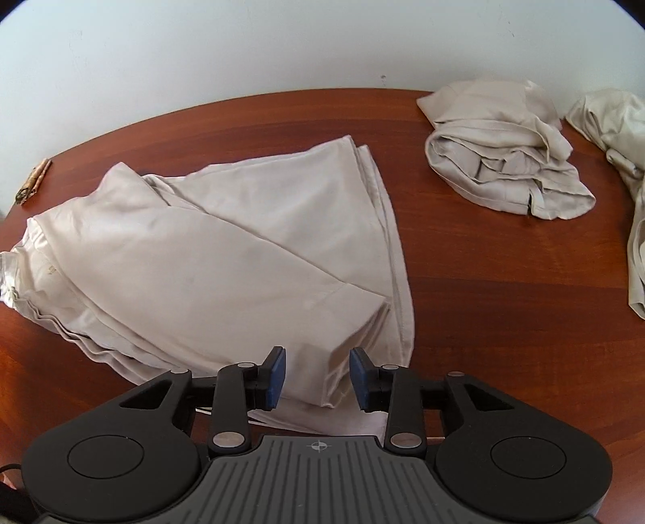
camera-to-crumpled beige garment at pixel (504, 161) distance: 255 millimetres
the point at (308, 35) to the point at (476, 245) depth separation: 83 millimetres
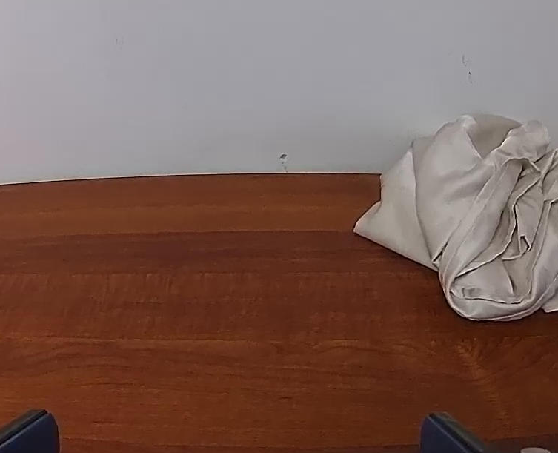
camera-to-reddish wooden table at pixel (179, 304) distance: 484 millimetres
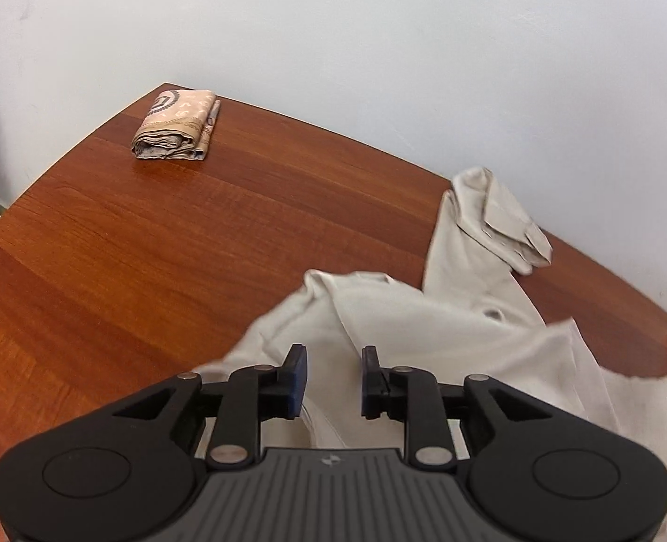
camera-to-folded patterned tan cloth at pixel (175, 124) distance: 326 millimetres
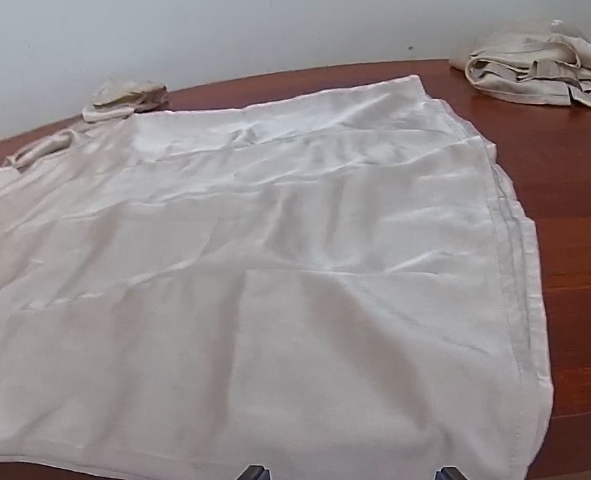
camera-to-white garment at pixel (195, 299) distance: 289 millimetres
